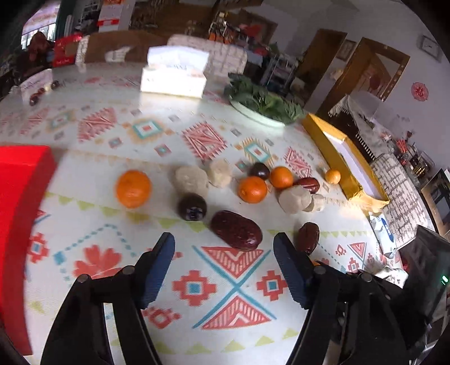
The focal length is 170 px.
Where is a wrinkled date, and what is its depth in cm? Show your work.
Location: (236, 230)
Opposite edges: (211, 219), (260, 242)
Size in pixels = √((260 - 211)² + (242 - 219)²) = 54 px
True size ≈ 5.1 cm
Distance from the camera = focal length × true size / size in pixels = 170 × 5.1 / 54 = 16.1 cm
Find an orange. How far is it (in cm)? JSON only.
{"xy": [133, 188], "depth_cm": 13.7}
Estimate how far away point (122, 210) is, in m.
0.150
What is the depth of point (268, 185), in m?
0.243
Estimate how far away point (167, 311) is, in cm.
11.0
